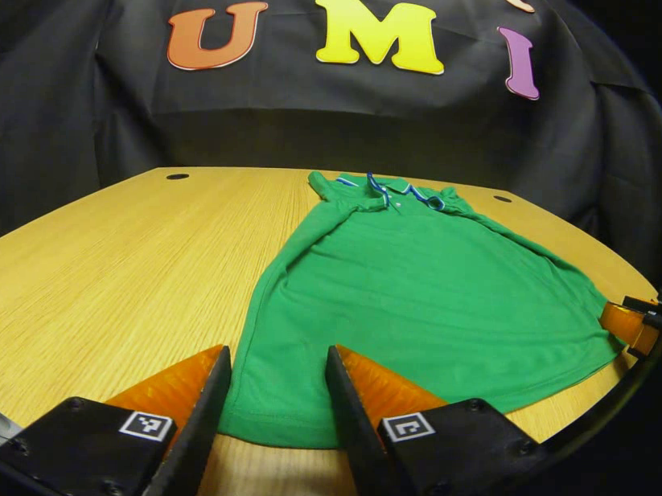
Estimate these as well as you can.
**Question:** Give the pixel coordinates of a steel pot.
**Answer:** I can't find the steel pot in this picture.

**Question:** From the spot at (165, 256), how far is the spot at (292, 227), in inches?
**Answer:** 5.9 inches or so.

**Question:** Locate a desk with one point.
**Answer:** (121, 267)

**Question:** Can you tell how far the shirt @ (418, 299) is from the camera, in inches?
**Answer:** 8.0 inches from the camera.

